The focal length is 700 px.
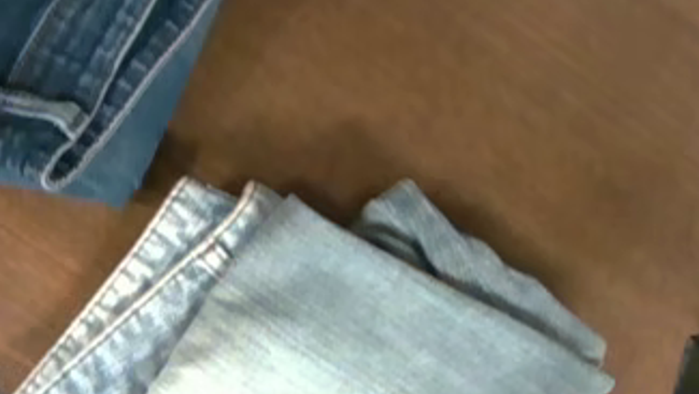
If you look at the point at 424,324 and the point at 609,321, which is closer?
the point at 424,324

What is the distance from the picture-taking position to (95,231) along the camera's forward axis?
1.101 feet

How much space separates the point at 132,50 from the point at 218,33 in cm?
6.9

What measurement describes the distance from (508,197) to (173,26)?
0.197m

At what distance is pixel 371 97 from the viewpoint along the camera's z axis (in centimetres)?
37.9

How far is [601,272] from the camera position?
38.5 cm

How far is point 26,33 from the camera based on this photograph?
29.8 centimetres

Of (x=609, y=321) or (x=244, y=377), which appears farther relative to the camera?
(x=609, y=321)

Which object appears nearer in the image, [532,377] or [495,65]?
[532,377]

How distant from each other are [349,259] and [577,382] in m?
0.115

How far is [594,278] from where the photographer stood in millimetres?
383

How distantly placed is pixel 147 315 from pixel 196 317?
22 mm

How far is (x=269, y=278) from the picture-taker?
0.302 meters

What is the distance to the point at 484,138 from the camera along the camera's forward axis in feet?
1.271

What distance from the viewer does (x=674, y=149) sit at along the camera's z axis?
41.1 cm

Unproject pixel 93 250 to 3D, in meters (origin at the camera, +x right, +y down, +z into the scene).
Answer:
(-0.122, 0.025, 0.334)

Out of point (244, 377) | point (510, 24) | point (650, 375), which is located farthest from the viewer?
point (510, 24)

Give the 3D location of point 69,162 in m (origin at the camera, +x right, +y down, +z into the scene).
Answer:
(-0.118, -0.015, 0.293)

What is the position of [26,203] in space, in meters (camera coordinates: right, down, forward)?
(-0.154, 0.003, 0.332)

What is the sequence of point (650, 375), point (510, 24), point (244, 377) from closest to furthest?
point (244, 377), point (650, 375), point (510, 24)

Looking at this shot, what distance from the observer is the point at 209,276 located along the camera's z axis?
31.1 centimetres

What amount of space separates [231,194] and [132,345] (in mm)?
87

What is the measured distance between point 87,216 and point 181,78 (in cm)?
8.0
